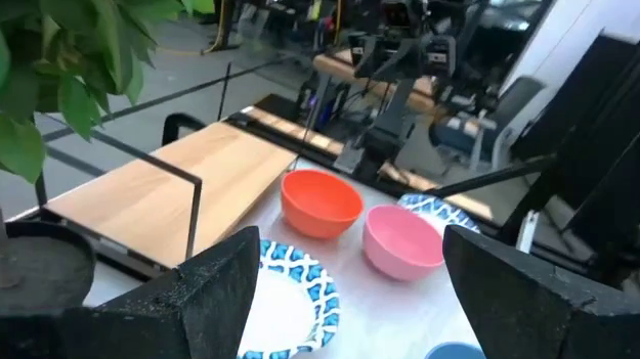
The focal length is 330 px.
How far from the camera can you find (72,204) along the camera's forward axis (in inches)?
16.55

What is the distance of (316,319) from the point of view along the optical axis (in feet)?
1.399

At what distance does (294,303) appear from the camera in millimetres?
455

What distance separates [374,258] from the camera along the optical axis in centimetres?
54.5

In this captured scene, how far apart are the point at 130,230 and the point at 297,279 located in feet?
0.753

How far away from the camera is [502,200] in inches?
113.59

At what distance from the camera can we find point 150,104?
8.341 ft

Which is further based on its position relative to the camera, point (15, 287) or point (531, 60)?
point (531, 60)

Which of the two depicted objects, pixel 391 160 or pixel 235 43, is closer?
pixel 391 160

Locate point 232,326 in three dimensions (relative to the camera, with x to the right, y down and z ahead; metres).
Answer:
(-0.022, 0.037, 0.083)

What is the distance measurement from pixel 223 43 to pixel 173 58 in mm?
808

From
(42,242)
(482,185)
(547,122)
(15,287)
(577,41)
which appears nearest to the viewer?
(15,287)

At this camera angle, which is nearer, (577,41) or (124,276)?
(124,276)

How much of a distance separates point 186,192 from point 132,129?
6.604ft

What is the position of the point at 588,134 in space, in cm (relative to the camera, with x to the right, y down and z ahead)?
(54.4, -9.1, 66.2)

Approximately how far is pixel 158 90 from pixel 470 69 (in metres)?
2.458

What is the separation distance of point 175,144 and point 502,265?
63.2cm

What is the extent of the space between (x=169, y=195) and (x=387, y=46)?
1.336 feet

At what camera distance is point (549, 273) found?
0.070 m

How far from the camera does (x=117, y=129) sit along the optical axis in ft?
7.017

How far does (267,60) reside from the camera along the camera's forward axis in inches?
164.49

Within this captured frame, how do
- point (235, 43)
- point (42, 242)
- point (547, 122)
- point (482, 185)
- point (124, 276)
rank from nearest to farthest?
point (42, 242), point (124, 276), point (482, 185), point (547, 122), point (235, 43)

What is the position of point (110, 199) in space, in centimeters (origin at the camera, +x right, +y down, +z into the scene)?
(-28.3, 2.8, 44.5)
